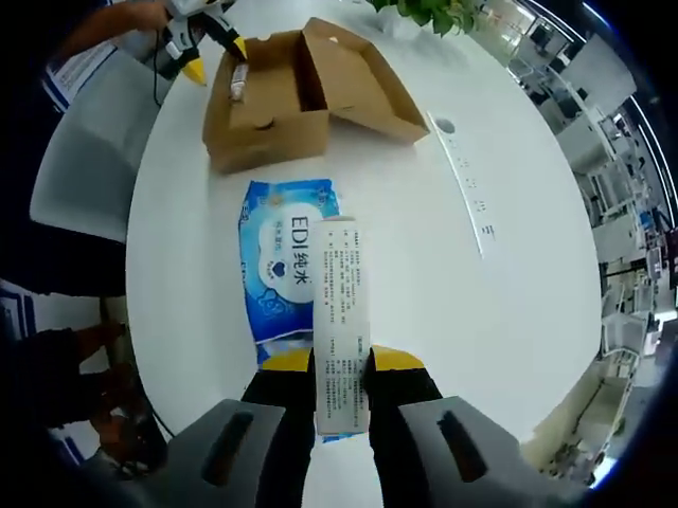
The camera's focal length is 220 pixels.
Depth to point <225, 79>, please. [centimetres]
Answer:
27.0 centimetres
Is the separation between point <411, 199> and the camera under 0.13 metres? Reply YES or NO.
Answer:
NO
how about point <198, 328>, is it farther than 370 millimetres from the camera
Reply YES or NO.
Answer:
NO
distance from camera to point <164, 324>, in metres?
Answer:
0.231 metres
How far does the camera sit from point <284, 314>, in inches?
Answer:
8.8 inches
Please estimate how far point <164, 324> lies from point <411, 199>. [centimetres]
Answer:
39.9 centimetres
